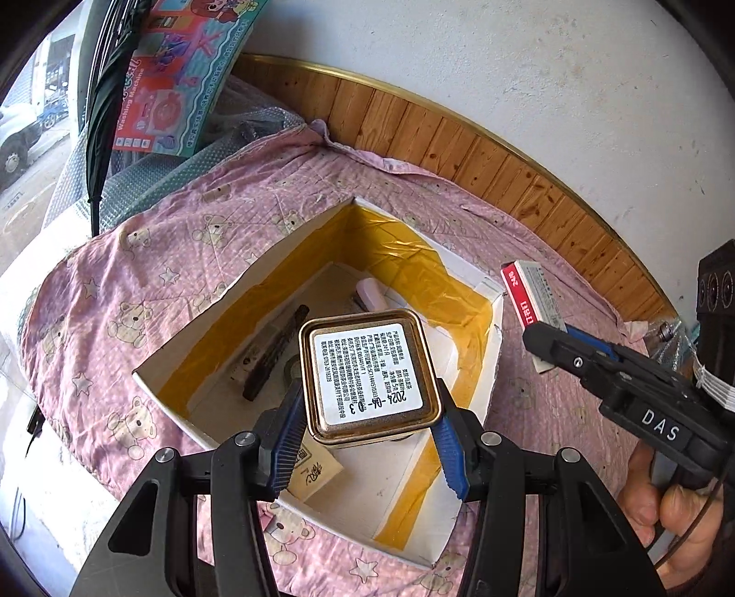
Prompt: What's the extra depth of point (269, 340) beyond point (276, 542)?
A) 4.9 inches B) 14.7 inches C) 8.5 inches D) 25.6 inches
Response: A) 4.9 inches

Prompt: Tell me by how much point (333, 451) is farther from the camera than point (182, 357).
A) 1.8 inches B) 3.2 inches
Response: B) 3.2 inches

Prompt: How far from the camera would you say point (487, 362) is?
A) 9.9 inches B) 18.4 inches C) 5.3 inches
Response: A) 9.9 inches

